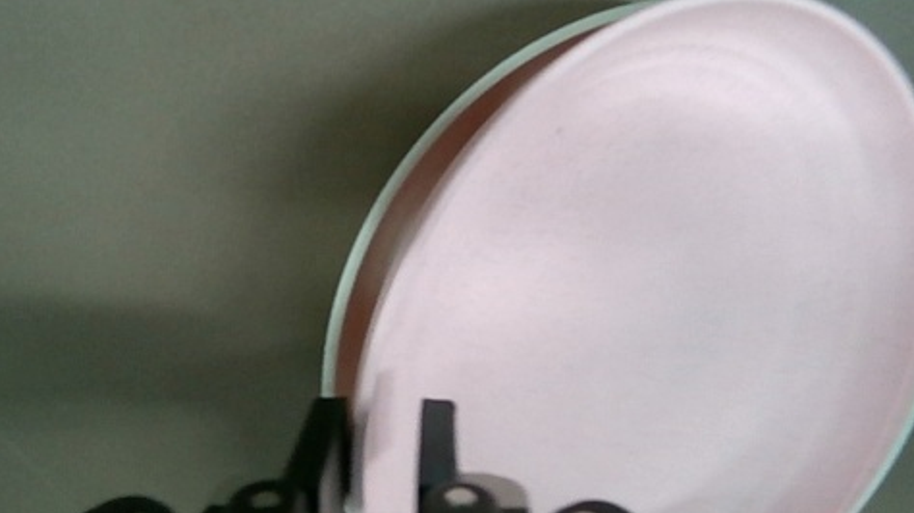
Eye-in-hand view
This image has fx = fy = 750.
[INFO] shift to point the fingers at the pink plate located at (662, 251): 7.5 centimeters to the right, 4.1 centimeters up.
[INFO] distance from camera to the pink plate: 20.9 centimeters.
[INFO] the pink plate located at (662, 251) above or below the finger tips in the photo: Above.
